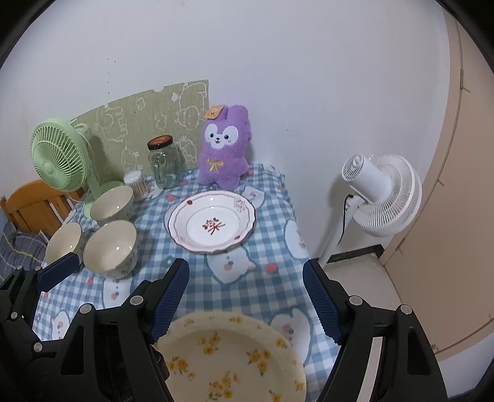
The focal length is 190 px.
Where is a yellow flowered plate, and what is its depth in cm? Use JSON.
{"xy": [220, 356], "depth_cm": 19.9}
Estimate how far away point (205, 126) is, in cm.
45.9
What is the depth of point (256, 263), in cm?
33.1
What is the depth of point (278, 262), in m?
0.331
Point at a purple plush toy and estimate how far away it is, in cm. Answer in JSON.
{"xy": [227, 134], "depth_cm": 43.9}
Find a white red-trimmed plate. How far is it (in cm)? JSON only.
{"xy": [210, 222], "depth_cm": 40.3}
